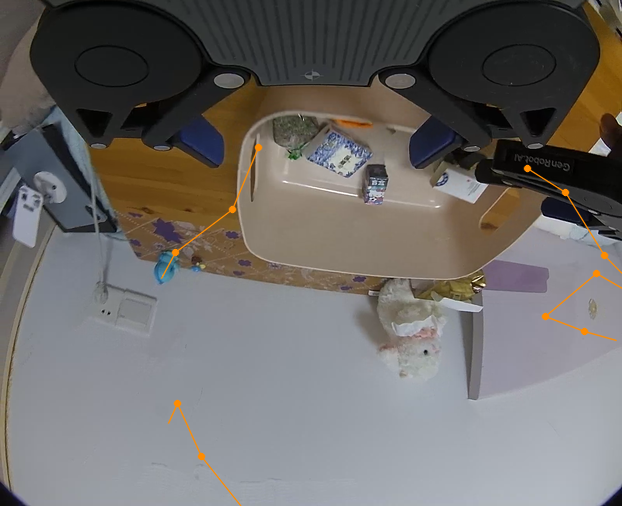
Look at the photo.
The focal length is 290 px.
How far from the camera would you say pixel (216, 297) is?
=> about 617 millimetres
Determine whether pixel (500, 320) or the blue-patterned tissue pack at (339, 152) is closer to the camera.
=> the blue-patterned tissue pack at (339, 152)
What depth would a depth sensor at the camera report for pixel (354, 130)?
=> about 309 millimetres
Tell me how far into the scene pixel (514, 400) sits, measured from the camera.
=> about 596 millimetres
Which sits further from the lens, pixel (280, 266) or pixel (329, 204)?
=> pixel (280, 266)
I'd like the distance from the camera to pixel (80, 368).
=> about 436 millimetres
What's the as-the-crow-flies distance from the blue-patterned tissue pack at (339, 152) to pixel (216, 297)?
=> about 460 millimetres
